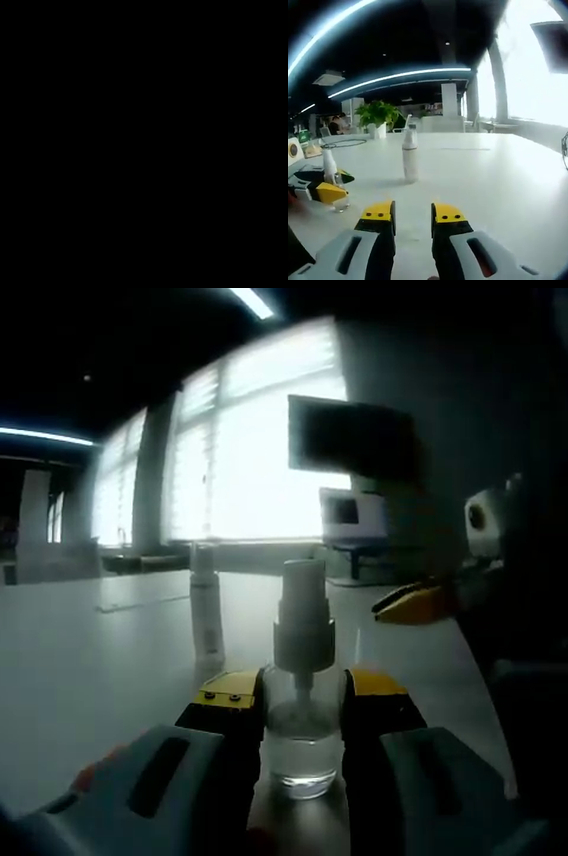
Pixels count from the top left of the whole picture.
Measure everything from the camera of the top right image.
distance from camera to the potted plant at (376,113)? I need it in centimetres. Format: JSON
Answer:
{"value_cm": 84}
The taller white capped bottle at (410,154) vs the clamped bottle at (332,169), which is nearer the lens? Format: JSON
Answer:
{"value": "clamped bottle"}
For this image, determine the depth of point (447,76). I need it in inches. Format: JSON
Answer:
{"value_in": 172}
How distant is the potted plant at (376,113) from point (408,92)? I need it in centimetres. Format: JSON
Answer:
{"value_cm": 466}
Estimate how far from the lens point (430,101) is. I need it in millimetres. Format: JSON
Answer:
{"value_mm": 5225}
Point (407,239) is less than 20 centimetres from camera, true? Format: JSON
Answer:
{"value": true}
